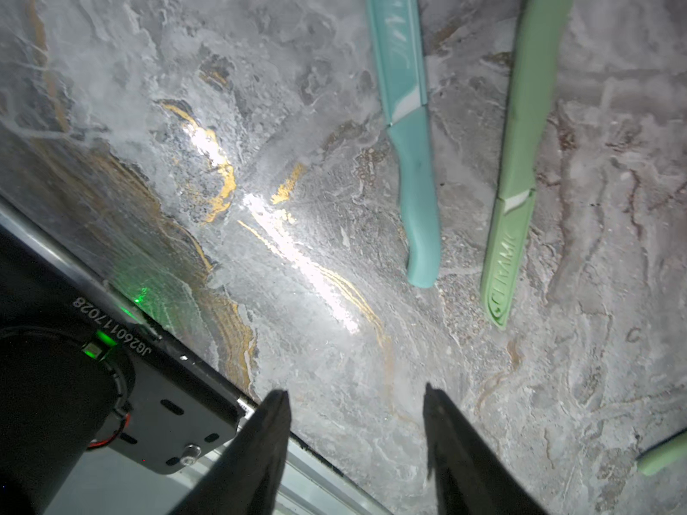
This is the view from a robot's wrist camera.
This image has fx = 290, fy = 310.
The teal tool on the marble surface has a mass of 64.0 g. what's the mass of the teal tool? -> 64.0 g
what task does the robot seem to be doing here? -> It looks like it's getting ready to pick up the slim plastic tools from the surface.
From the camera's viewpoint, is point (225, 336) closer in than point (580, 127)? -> nope
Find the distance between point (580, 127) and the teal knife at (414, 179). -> 89 mm
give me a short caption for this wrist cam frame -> Gripper above pastel-handled tools on marble
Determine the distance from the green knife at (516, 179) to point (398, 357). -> 126 mm
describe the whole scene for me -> A gripper's two dark fingers point in from the bottom edge over a grey marble-patterned surface with gold veins. A teal and a green slim plastic tool lie near the top, and the end of another green item shows at the lower right. Black hardware with a printed serial number and green lights sits at the lower left.
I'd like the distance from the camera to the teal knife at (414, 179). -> 134 mm
